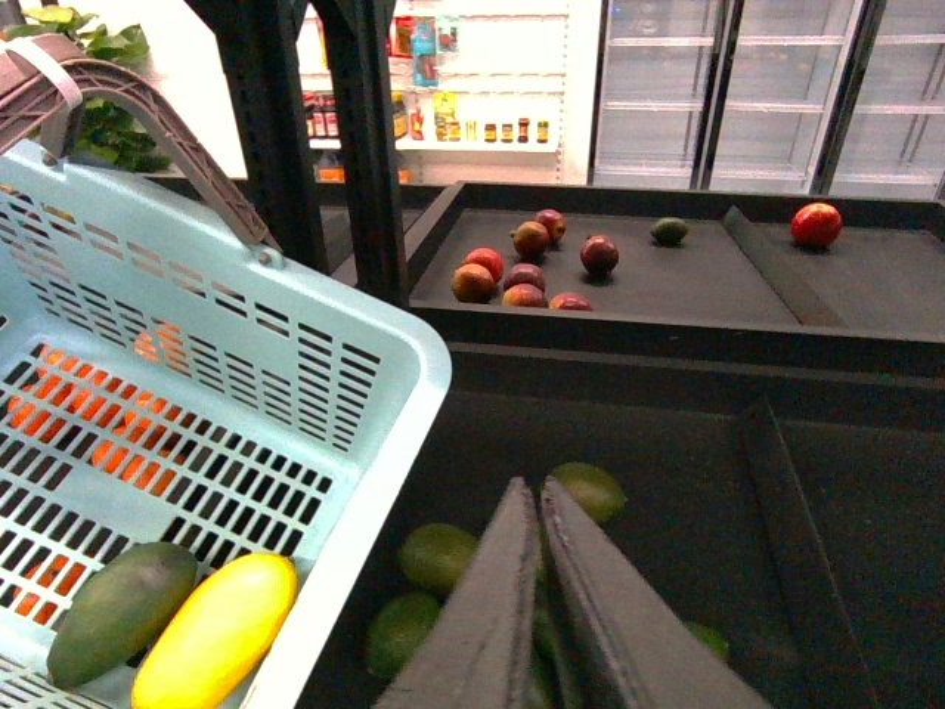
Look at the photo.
[request] Determine whether the basket at (371, 384) is within 60 centimetres of the end-effector fingertips. Answer yes or no.
[reply] yes
